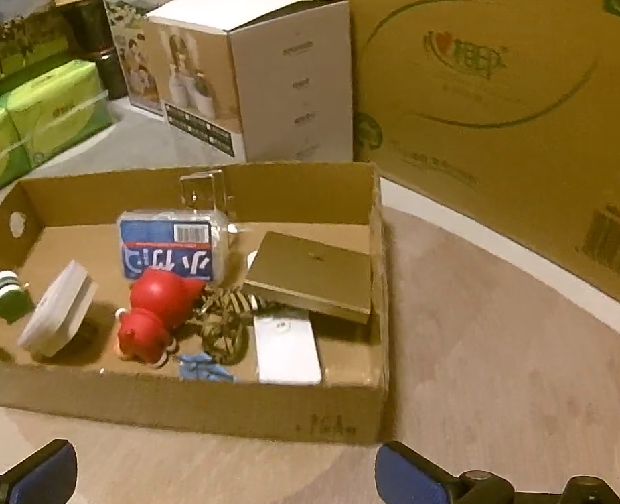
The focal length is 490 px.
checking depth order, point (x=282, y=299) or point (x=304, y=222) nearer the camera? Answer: point (x=282, y=299)
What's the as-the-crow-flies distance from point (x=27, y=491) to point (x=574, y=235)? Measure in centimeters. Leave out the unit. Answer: 40
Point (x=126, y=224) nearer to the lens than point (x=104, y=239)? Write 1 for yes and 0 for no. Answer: 1
